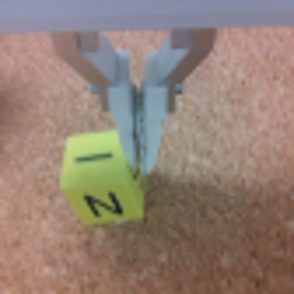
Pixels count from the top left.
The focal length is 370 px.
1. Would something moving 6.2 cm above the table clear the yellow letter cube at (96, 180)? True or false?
True.
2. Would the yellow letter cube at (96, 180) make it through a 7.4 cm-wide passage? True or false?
True.
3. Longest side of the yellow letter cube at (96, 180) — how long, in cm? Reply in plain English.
close to 4.9 cm
